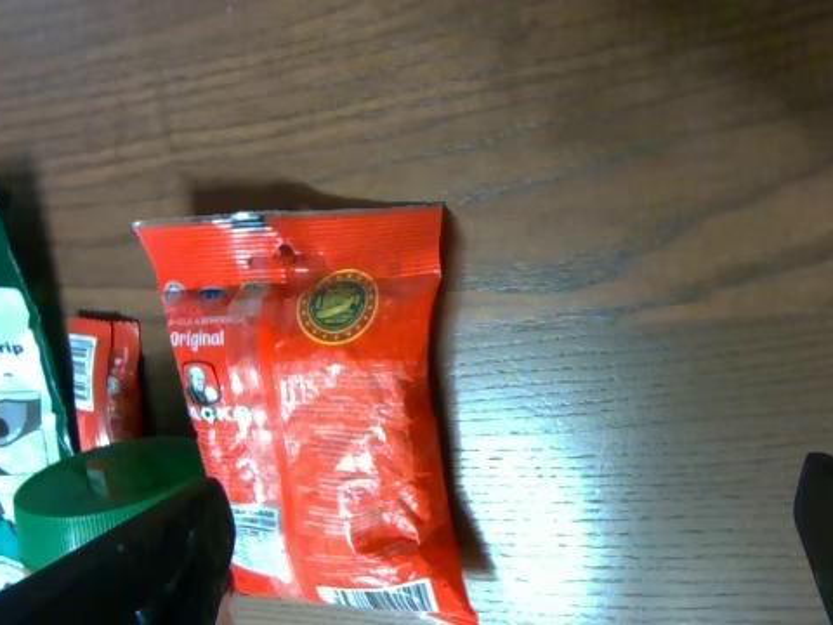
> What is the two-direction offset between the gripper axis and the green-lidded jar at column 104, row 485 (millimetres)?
In the gripper frame, pointing the fingers straight at the green-lidded jar at column 104, row 485 calls for a shift of 148 mm left and 75 mm down.
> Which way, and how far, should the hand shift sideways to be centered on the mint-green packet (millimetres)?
The side-to-side move that centers the gripper on the mint-green packet is 220 mm left.
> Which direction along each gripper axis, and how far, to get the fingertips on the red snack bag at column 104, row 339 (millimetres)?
Measured from the fingertips in the gripper's frame, the red snack bag at column 104, row 339 lies 171 mm left, 40 mm down and 141 mm forward.
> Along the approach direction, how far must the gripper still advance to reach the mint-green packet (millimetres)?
To be level with the mint-green packet, the gripper must still advance 134 mm.
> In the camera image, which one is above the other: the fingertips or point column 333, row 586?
In the camera image, the fingertips are above point column 333, row 586.
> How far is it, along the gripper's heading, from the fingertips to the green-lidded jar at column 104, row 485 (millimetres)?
Along where the gripper points, the separation between its tips and the green-lidded jar at column 104, row 485 is 90 mm.
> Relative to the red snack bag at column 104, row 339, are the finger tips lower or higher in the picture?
In the picture, the finger tips appear lower than the red snack bag at column 104, row 339.
